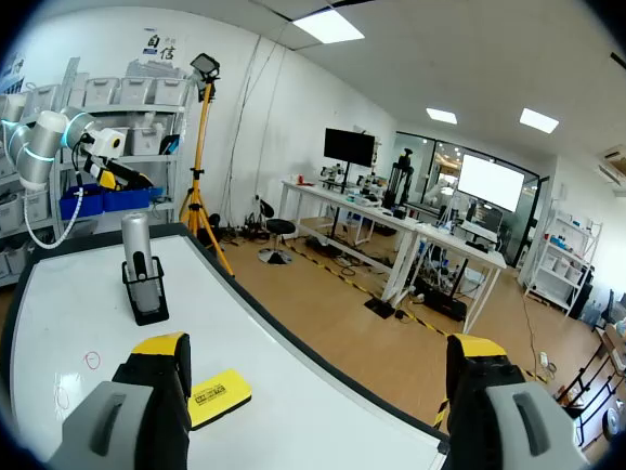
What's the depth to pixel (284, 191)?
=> Approx. 2.53 meters.
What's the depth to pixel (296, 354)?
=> Approx. 0.35 meters.
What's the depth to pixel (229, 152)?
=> Approx. 2.48 meters.
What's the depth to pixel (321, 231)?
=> Approx. 3.49 meters.
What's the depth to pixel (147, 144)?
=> Approx. 1.36 meters.
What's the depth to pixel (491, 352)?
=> Approx. 0.06 meters.
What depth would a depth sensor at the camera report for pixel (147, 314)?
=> Approx. 0.31 meters.
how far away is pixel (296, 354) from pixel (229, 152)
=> Approx. 2.63 meters.
